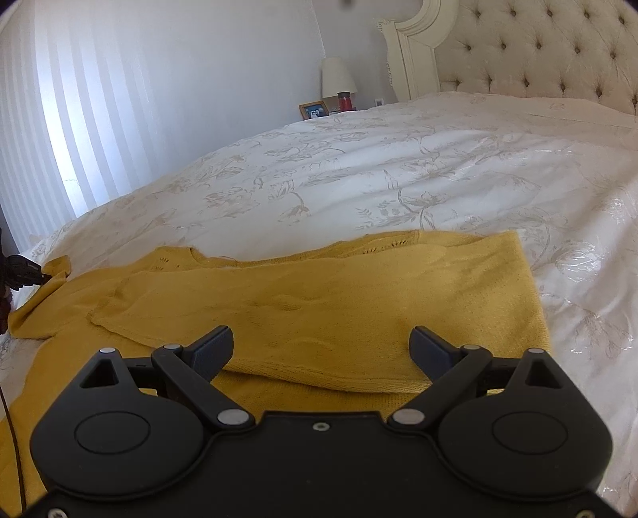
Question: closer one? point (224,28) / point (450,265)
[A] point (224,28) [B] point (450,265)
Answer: [B] point (450,265)

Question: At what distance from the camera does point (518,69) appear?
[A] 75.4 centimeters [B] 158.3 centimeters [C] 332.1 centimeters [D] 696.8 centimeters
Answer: [A] 75.4 centimeters

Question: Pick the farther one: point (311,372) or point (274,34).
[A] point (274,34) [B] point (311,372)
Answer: [A] point (274,34)

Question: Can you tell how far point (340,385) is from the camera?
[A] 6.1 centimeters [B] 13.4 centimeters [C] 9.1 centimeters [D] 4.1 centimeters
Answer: [B] 13.4 centimeters

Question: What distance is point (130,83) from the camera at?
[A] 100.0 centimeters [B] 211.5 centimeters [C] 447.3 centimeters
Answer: [A] 100.0 centimeters

